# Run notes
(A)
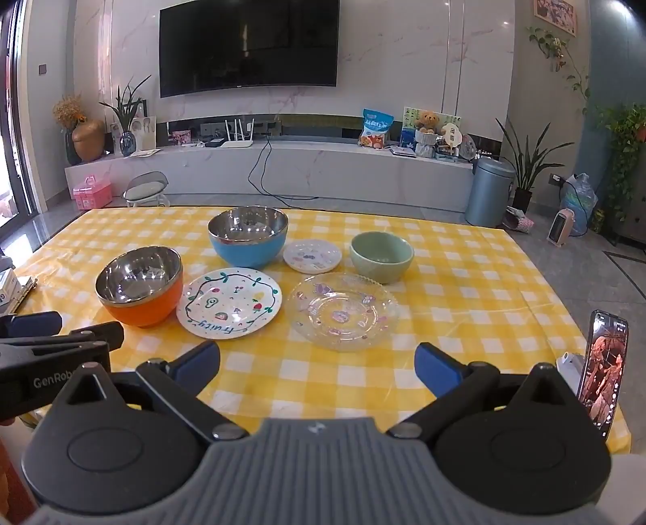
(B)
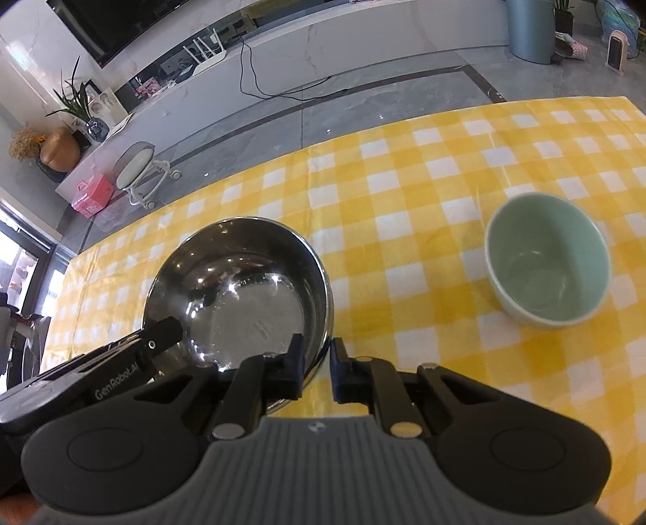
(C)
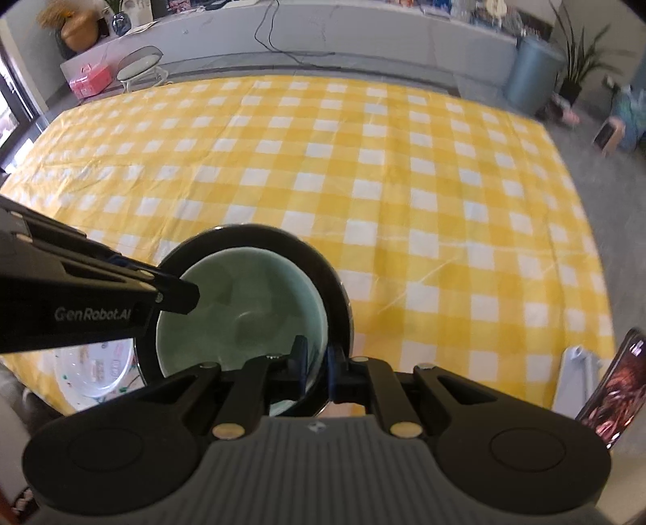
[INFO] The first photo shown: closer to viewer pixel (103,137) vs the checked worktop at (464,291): The checked worktop at (464,291)
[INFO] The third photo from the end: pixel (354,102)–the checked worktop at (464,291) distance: 1585 mm
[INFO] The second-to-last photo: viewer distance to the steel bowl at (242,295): 180 mm
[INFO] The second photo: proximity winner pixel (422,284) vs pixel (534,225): Pixel (534,225)
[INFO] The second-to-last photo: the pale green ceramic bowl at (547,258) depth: 177 mm
